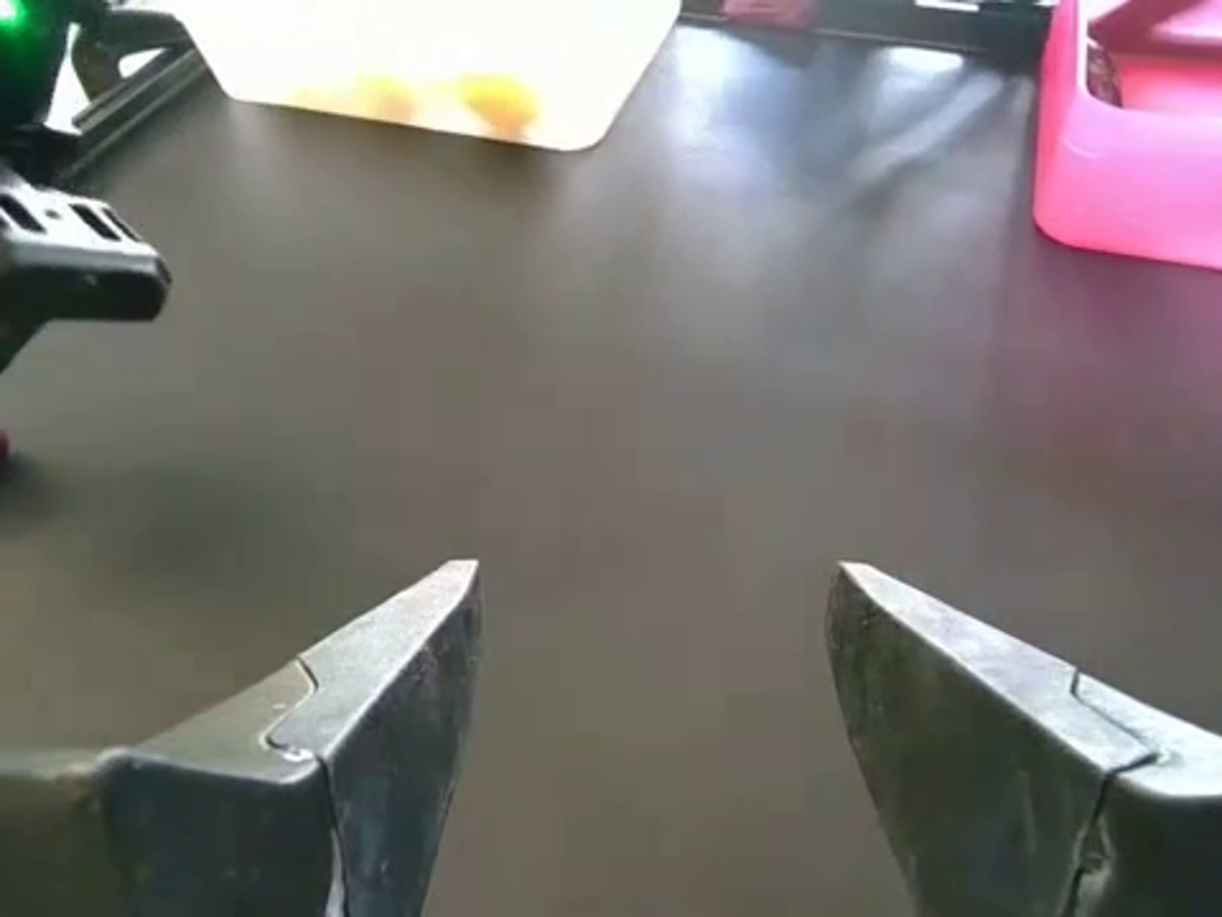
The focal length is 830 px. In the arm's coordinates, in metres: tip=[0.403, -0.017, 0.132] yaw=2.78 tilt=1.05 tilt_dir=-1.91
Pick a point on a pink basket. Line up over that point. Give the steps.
Pink basket: pixel (1213, 174)
Going straight down, the gripper lands at: (626, 888)
Offset right in the image ≈ 0.234 m
Offset up in the image ≈ 0.233 m
Image right, in the arm's axes = (cos(yaw), sin(yaw)) = (cos(2.78), sin(2.78)) = (-0.935, 0.354)
Image up, in the arm's axes = (-sin(yaw), cos(yaw)) = (-0.354, -0.935)
Move = offset right × image right + offset up × image up = 0.234 × (-0.935, 0.354) + 0.233 × (-0.354, -0.935) = (-0.301, -0.135) m
Goal = tip + move = (0.403, -0.017) + (-0.301, -0.135) = (0.102, -0.152) m
Distance to move = √((-0.301)² + (-0.135)²) = 0.330 m
Already lined up (within 0.02 m)? 0.330 ≥ 0.02, so no
